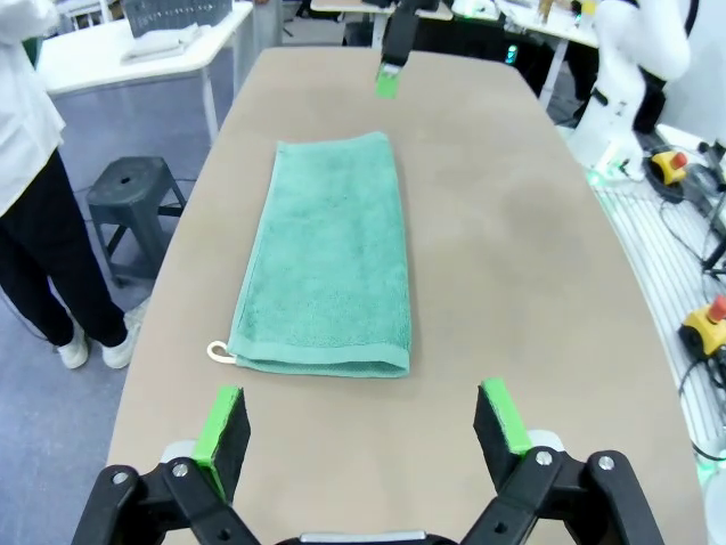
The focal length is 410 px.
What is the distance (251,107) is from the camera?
2.194 feet

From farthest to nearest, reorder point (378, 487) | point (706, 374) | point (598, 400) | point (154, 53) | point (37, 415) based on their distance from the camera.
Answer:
1. point (37, 415)
2. point (154, 53)
3. point (706, 374)
4. point (598, 400)
5. point (378, 487)

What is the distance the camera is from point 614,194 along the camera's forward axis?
81.4 centimetres

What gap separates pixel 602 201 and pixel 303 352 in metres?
0.754

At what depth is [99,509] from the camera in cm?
7.0

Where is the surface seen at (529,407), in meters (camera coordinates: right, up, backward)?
(0.159, -0.129, -0.359)

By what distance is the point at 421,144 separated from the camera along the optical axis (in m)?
0.616

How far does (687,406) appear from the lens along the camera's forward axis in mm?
496

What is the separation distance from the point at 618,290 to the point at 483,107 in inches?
16.98

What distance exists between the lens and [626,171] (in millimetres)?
796

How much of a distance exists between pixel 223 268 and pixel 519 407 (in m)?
0.341

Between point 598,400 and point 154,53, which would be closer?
point 598,400

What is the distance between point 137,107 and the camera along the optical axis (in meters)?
2.364

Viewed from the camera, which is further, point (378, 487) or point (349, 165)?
point (349, 165)

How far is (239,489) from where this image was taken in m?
0.297

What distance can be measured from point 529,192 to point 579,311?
0.208 meters

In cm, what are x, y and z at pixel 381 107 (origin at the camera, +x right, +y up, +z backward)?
(3.2, 28.6, -68.0)

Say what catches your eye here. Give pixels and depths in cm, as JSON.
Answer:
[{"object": "towel", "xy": [329, 267], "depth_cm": 44.9}, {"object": "stool", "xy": [136, 193], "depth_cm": 120.4}]
